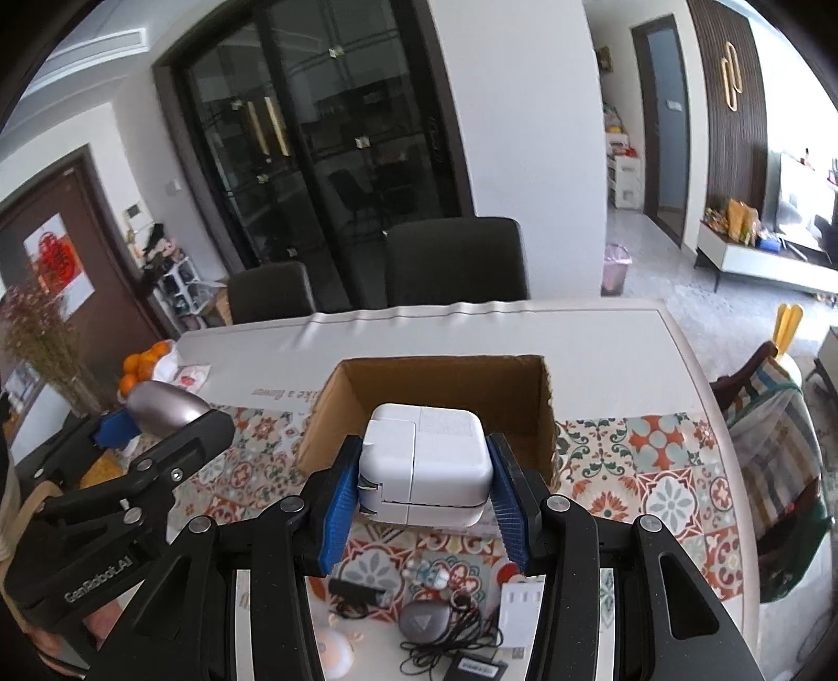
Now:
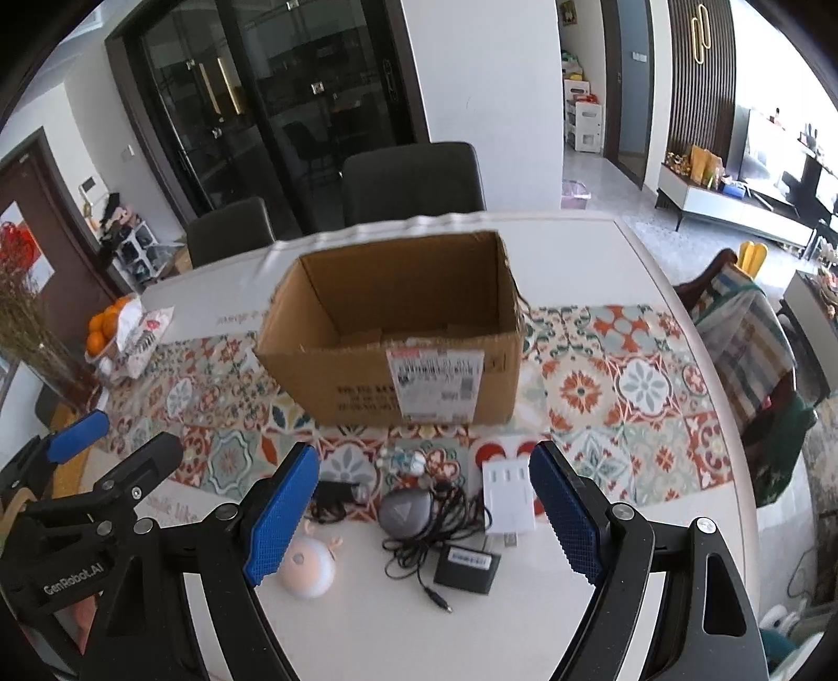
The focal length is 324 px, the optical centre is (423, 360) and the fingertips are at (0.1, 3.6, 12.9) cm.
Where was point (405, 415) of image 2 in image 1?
[434, 528]
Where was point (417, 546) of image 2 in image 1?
[432, 650]
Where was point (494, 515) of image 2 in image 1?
[505, 634]
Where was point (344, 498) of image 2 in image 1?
[369, 601]
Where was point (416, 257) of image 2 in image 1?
[457, 374]
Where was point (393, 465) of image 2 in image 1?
[417, 578]
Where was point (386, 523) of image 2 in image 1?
[406, 629]
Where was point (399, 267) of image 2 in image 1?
[439, 385]
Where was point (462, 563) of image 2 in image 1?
[471, 670]
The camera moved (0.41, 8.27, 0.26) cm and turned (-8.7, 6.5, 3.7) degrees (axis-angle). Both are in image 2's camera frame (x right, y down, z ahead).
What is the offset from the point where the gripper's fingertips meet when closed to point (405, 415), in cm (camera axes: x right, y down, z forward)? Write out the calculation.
Match in image 1: (434, 528)
Lens distortion: too large to triangulate
Depth ~ 33.6 cm
Right of the camera = (x - centre x) * depth / focal length = (405 - 423) * 33.6 / 324 = -1.9 cm
Down from the camera = (y - centre y) * depth / focal length = (415 - 360) * 33.6 / 324 = 5.7 cm
From the fingertips = (right, down, depth) - fingertips = (-1.9, 5.7, 33.6) - (0.1, 3.6, 12.9) = (-2.0, 2.1, 20.7) cm
If I closed now, would that point be between the fingertips? no
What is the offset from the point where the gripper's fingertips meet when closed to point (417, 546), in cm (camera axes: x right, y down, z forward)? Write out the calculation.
Match in image 1: (432, 650)
Lens distortion: too large to triangulate
Depth ~ 26.9 cm
Right of the camera ~ -0.6 cm
Down from the camera ~ 17.5 cm
From the fingertips = (right, down, depth) - fingertips = (-0.6, 17.5, 26.9) - (0.1, 3.6, 12.9) = (-0.7, 13.9, 14.0) cm
If I closed now, would that point be between the fingertips? no
